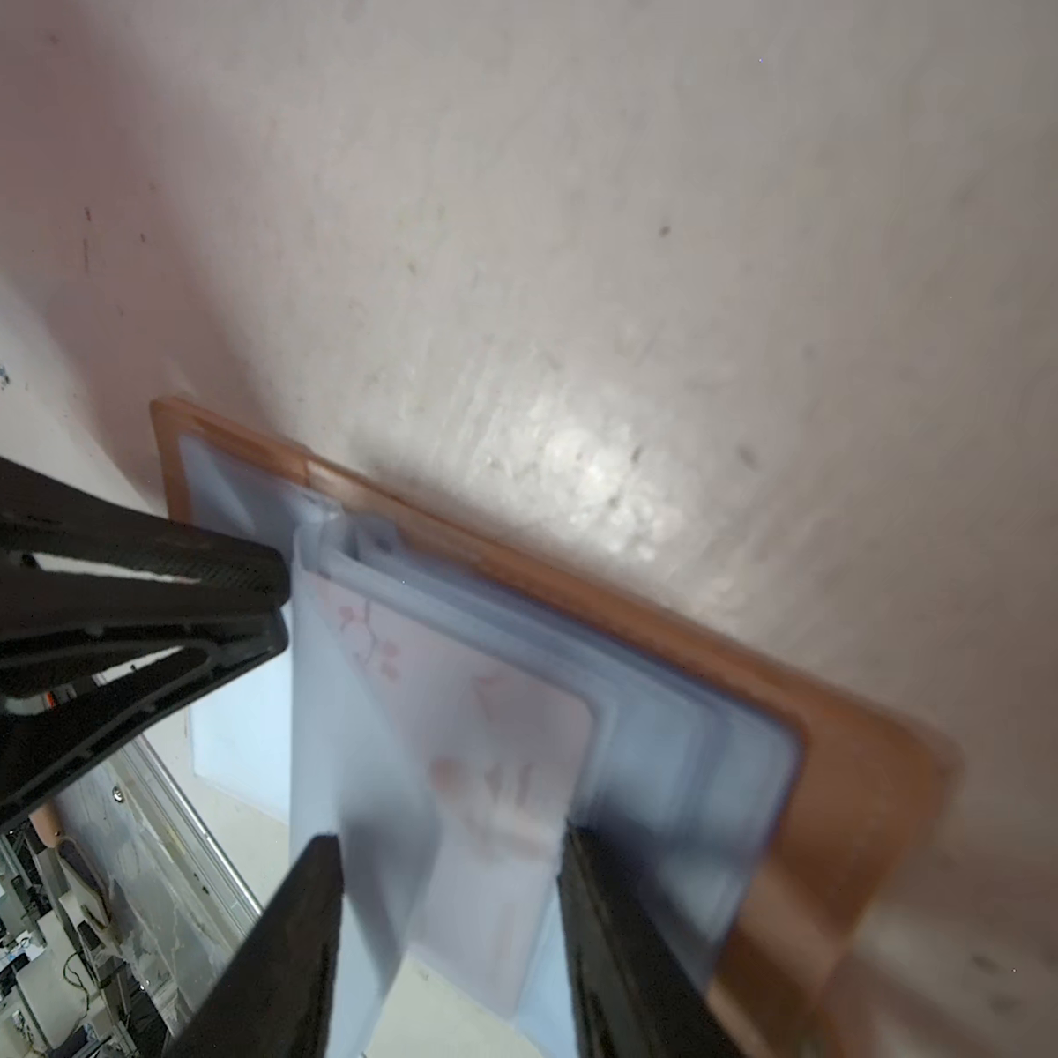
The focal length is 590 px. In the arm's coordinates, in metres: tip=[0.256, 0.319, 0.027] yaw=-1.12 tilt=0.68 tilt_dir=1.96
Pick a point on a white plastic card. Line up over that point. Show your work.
White plastic card: at (492, 733)
Going straight down, the gripper lands at: (511, 808)
Error right in the image ≈ -0.005 m
Error up in the image ≈ 0.013 m
Image right, in the arm's axes = (cos(yaw), sin(yaw)) = (cos(-1.12), sin(-1.12)) = (0.436, -0.900)
Image up, in the arm's axes = (-sin(yaw), cos(yaw)) = (0.900, 0.436)
Move = error right × image right + error up × image up = -0.005 × (0.436, -0.900) + 0.013 × (0.900, 0.436) = (0.010, 0.010) m
New position = tip + move = (0.256, 0.319) + (0.010, 0.010) = (0.266, 0.329) m
Length of the move = √(0.010² + 0.010²) = 0.014 m
Lined up before moving (within 0.02 m)? 0.014 < 0.02, so yes
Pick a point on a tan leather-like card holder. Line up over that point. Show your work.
Tan leather-like card holder: at (858, 826)
Going straight down, the gripper lands at: (511, 808)
Error right in the image ≈ 0.046 m
Error up in the image ≈ 0.026 m, ignoring height (the point only appears below the landing spot because of the viewpoint)
Image right, in the arm's axes = (cos(yaw), sin(yaw)) = (cos(-1.12), sin(-1.12)) = (0.436, -0.900)
Image up, in the arm's axes = (-sin(yaw), cos(yaw)) = (0.900, 0.436)
Move = error right × image right + error up × image up = 0.046 × (0.436, -0.900) + 0.026 × (0.900, 0.436) = (0.043, -0.030) m
New position = tip + move = (0.256, 0.319) + (0.043, -0.030) = (0.299, 0.289) m
Length of the move = √(0.043² + (-0.030)²) = 0.052 m
Lined up before moving (within 0.02 m)? 0.052 ≥ 0.02, so no
